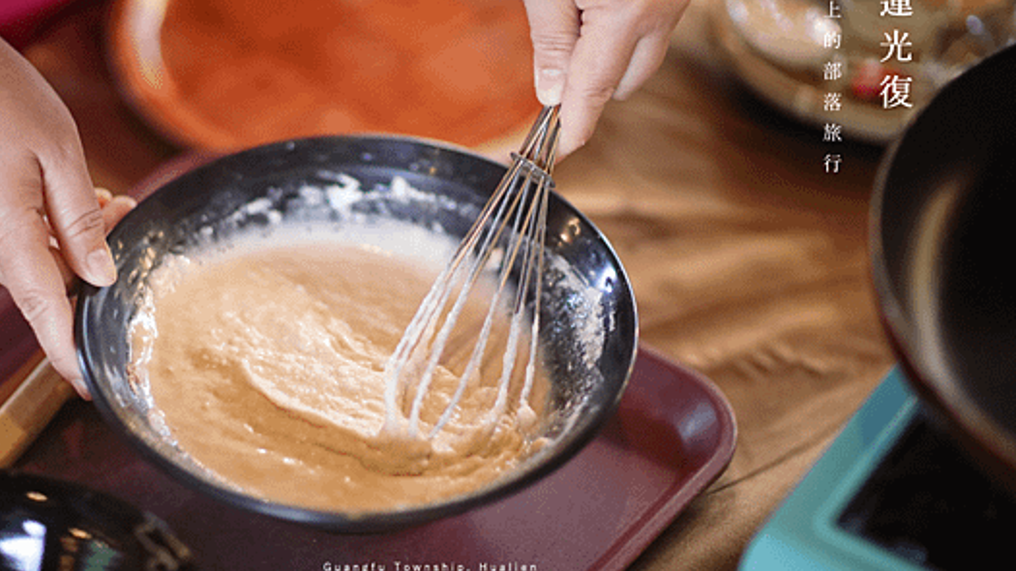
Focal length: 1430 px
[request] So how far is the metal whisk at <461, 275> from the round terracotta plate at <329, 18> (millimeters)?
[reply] 285 millimeters
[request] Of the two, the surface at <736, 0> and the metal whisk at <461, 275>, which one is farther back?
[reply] The surface at <736, 0>
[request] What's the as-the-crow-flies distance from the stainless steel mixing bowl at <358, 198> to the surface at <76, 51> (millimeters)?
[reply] 246 millimeters
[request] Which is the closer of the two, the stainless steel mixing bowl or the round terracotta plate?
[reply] The stainless steel mixing bowl
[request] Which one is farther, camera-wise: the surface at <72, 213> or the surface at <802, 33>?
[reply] The surface at <802, 33>
